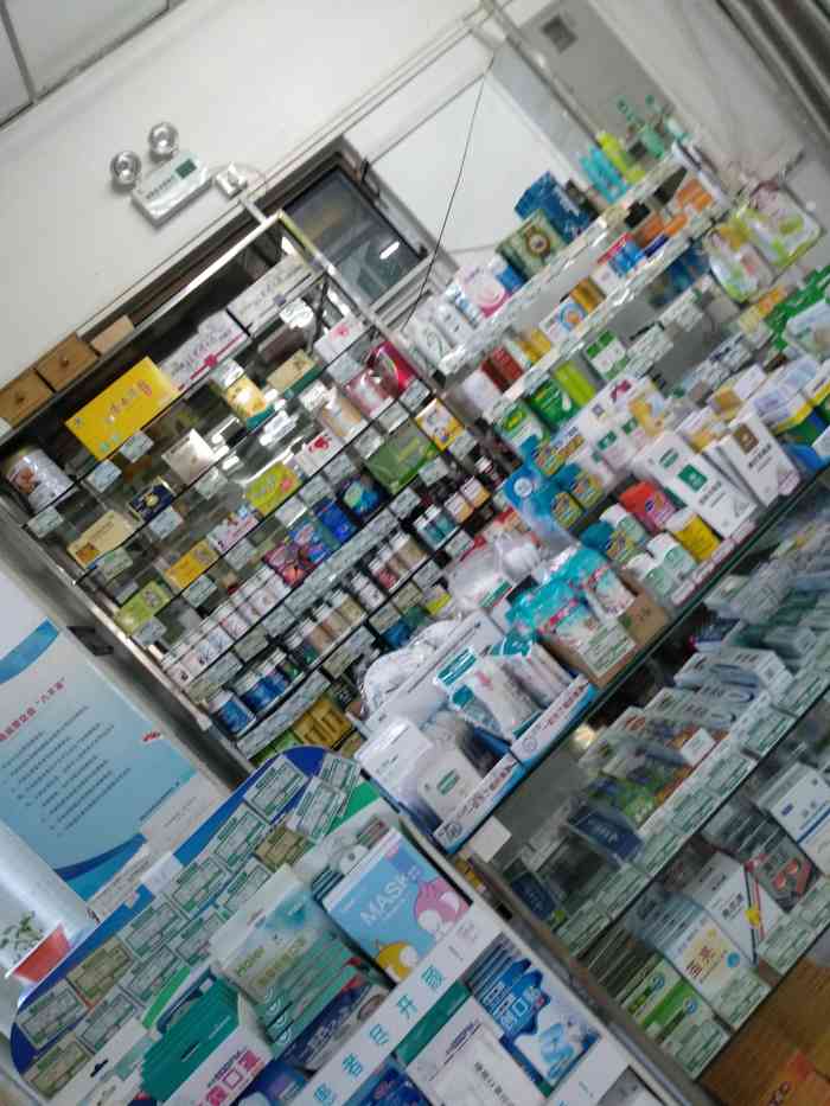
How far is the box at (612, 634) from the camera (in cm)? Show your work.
Endpoints: (567, 665), (643, 591)
Real span ≈ 17.5 cm
Span in the image = √((643 - 567)² + (665 - 591)²) = 106 px
Focal length ≈ 830 px
Distance from the camera = focal length × real span / span in the image = 830 × 17.5 / 106 = 137.0 cm
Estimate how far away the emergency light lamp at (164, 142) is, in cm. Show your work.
Endpoints: (162, 122), (162, 161)
Real span ≈ 13.6 cm
Span in the image = 161 - 122 = 39 px
Distance from the camera = focal length × real span / span in the image = 830 × 13.6 / 39 = 289.4 cm
